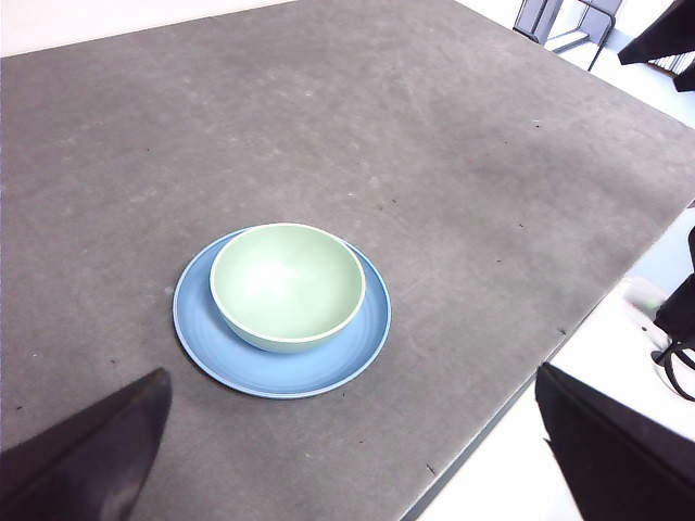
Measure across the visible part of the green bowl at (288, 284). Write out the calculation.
Physical span ≈ 13.9 cm
Edges: (226, 321), (348, 248)
Span in the image = sqrt((348 - 226)^2 + (321 - 248)^2) = 142 px
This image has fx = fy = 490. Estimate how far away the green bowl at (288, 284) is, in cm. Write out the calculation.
Depth = focal length * physical span / span in the image = 490 * 13.9 / 142 = 48.0 cm
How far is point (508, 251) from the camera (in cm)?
59.4
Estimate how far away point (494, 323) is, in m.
0.517
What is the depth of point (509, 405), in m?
0.460
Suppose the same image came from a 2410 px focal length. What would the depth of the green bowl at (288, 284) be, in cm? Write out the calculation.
Depth = focal length * physical span / span in the image = 2410 * 13.9 / 142 = 235.9 cm
